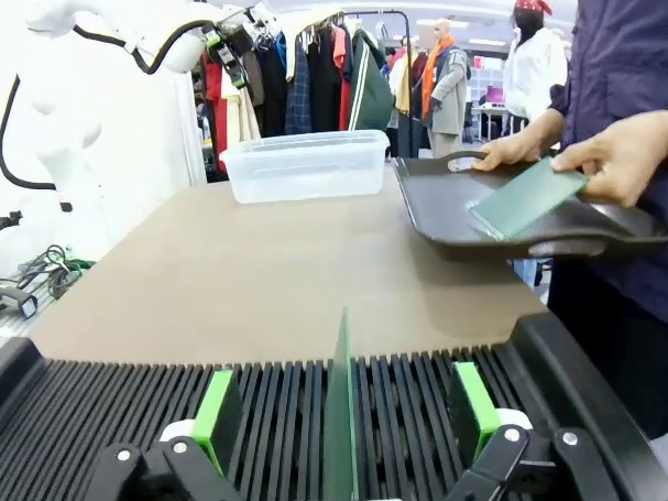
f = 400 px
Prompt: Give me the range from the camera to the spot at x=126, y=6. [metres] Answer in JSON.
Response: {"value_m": 0.712}

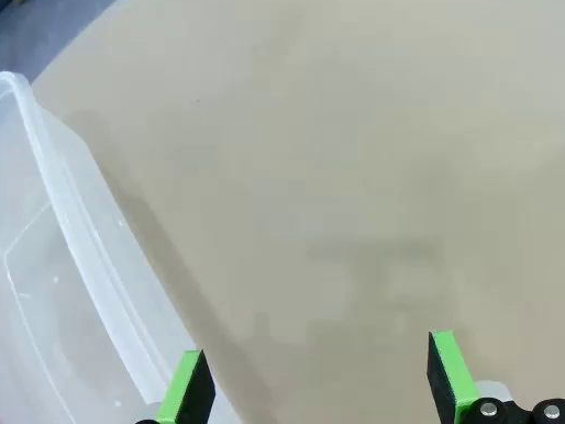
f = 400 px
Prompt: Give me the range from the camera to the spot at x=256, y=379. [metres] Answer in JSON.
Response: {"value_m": 0.247}

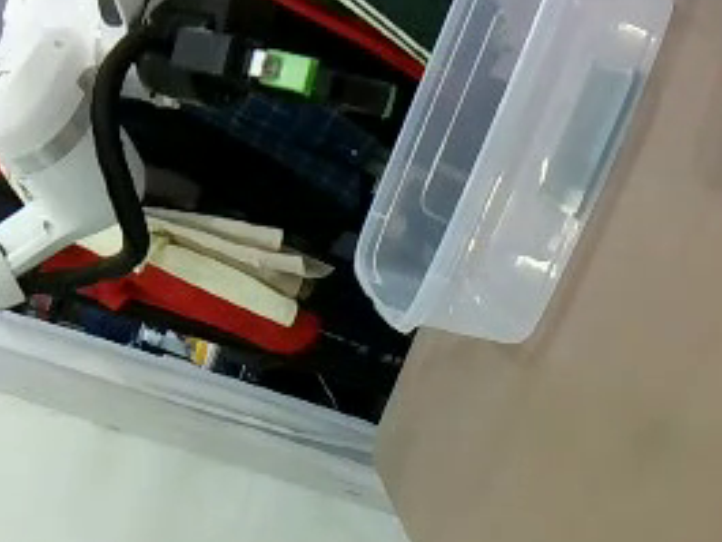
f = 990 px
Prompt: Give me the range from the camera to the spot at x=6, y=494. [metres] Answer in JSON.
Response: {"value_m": 1.828}

